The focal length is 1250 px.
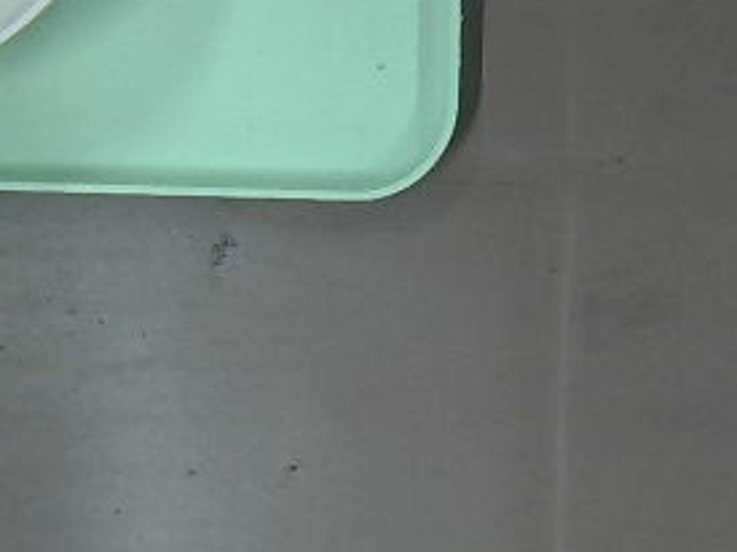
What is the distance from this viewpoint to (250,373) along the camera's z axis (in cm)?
44.7

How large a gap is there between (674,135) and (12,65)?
22.6 centimetres

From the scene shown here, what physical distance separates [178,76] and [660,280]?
17.9cm

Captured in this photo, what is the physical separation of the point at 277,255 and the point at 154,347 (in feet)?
0.180

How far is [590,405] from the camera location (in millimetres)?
437

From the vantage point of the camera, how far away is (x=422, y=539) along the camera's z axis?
1.466 feet

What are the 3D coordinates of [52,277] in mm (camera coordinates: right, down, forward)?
(-109, 1, 450)

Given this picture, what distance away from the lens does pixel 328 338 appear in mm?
443

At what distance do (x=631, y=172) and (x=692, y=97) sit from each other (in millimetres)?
33

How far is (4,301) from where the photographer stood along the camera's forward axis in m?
0.452

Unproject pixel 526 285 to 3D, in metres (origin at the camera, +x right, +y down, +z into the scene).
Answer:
(0.055, 0.003, 0.436)

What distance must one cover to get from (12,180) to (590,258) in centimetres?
20.1

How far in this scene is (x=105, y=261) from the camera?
1.470ft

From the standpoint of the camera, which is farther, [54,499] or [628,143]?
[54,499]

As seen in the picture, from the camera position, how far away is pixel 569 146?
0.431m

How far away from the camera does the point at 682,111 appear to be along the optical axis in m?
0.426

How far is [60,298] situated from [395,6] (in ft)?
0.505

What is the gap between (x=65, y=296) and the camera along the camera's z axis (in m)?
0.450

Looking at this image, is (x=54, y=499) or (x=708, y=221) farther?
(x=54, y=499)

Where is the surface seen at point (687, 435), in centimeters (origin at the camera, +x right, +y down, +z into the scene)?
(11.4, 5.7, 43.5)
